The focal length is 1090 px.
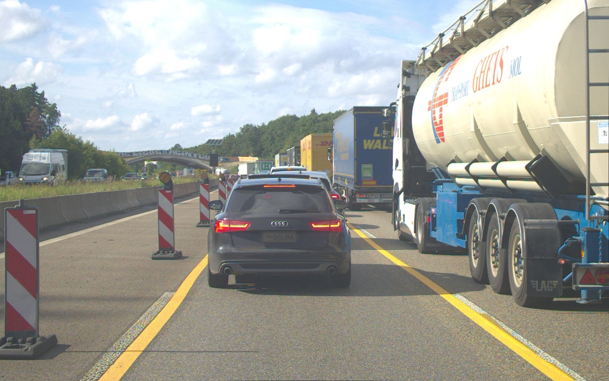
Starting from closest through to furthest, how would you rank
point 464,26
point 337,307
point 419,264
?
point 337,307
point 464,26
point 419,264

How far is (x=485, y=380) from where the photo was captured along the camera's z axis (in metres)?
7.99

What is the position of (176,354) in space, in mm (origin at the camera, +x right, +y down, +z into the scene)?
(-1047, 1378, 9007)

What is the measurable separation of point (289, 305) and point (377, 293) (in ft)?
5.54

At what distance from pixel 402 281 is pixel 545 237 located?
4.21m

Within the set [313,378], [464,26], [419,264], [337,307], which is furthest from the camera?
[419,264]

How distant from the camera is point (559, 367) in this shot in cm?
850

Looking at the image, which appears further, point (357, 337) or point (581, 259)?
point (581, 259)

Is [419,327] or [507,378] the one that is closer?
[507,378]

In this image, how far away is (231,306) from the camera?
12.3m

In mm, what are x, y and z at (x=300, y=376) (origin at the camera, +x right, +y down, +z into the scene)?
(-16, 1401, 8074)

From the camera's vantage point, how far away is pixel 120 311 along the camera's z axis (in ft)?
38.6

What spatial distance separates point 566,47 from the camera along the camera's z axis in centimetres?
1016

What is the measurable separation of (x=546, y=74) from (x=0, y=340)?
585 cm

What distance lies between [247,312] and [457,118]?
6275 millimetres

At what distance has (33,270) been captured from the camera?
9045mm

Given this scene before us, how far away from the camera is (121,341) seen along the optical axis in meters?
9.72

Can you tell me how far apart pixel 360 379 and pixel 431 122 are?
40.1 ft

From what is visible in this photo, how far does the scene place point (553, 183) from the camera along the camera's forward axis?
1143 centimetres

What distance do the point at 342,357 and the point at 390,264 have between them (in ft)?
30.6

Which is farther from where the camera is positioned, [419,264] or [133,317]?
[419,264]

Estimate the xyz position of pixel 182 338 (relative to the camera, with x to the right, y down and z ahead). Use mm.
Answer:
(-1083, 1367, 9841)

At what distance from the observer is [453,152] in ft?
60.8
